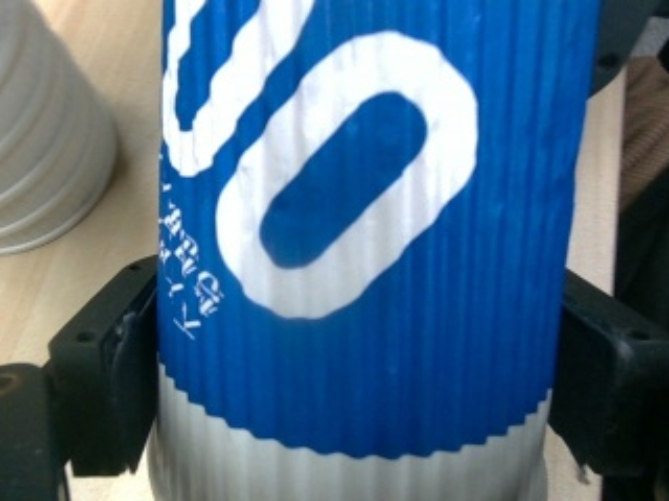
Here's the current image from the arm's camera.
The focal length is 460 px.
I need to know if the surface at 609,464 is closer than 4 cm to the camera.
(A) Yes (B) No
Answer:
(B)
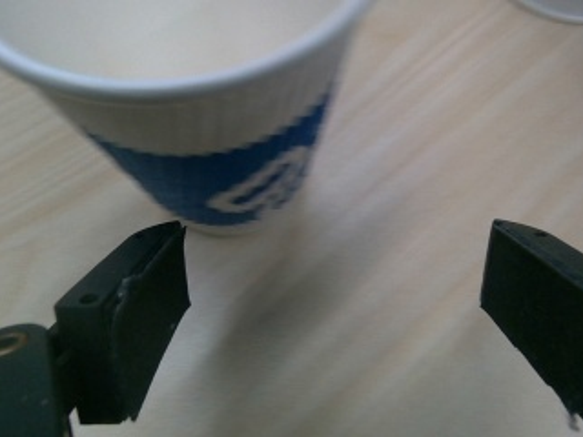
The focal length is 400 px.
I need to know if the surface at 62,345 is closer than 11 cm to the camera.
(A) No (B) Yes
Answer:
(B)
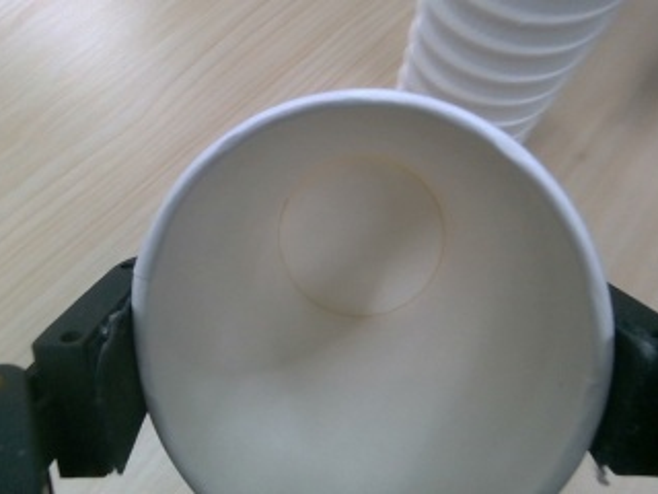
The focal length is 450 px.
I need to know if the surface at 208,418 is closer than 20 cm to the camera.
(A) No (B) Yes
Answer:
(B)
